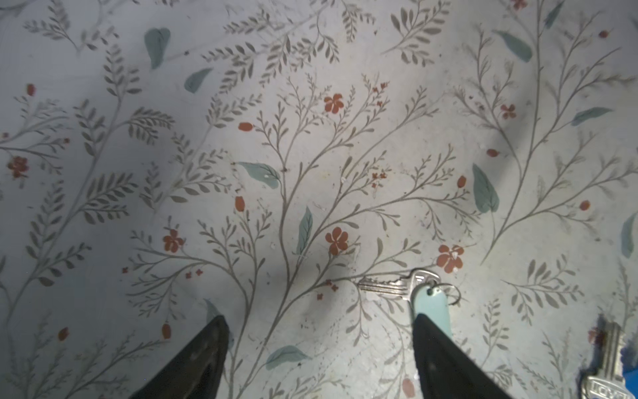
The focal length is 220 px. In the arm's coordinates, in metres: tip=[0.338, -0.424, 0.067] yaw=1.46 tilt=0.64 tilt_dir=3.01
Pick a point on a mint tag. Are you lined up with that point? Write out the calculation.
Mint tag: at (431, 306)
Going straight down, the gripper lands at: (316, 300)
Offset right in the picture ≈ 0.073 m
Offset up in the picture ≈ -0.004 m
Picture right, in the arm's axes = (cos(yaw), sin(yaw)) = (cos(1.46), sin(1.46)) = (0.111, 0.994)
Picture up, in the arm's axes = (-sin(yaw), cos(yaw)) = (-0.994, 0.111)
Move = offset right × picture right + offset up × picture up = 0.073 × (0.111, 0.994) + (-0.004) × (-0.994, 0.111) = (0.012, 0.072) m
Target = tip + move = (0.338, -0.424) + (0.012, 0.072) = (0.350, -0.352) m
Length of the move = √(0.012² + 0.072²) = 0.073 m
Lined up (within 0.02 m)? 0.073 ≥ 0.02, so no
